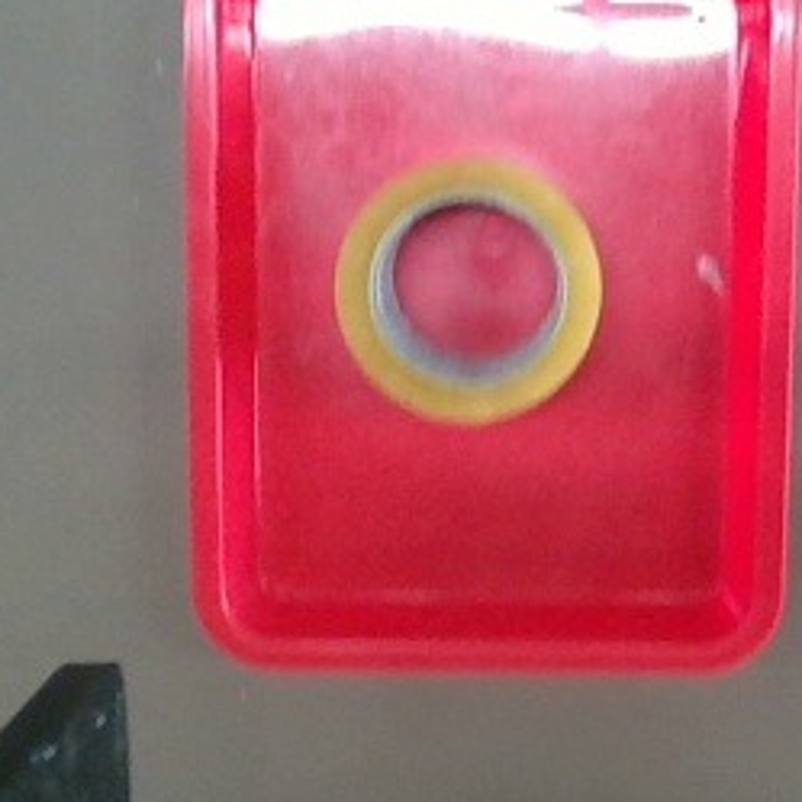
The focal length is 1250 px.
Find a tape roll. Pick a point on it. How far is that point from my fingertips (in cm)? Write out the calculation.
Where the fingertips would meet: pixel (502, 703), depth ≈ 16.4 cm
Tape roll: pixel (452, 388), depth ≈ 52.6 cm
Ahead = object depth - fingertip depth = 52.6 - 16.4 = 36.2 cm
Right of the fingertips ≈ -4.5 cm
Down from the fingertips ≈ -0.2 cm
Total distance = √(ahead² + right² + down²) = √(36.2² + (-4.5)² + (-0.2)²) = 36.5 cm
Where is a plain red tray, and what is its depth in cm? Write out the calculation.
Location: (594, 526)
Edge pixels: (191, 291), (790, 291)
Size in pixels = 790 - 191 = 599 px
Physical size ≈ 26.2 cm
Distance = focal length × physical size / size in pixels = 1250 × 26.2 / 599 = 54.7 cm
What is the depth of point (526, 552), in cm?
58.6
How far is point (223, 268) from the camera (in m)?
0.547
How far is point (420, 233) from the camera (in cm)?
57.2
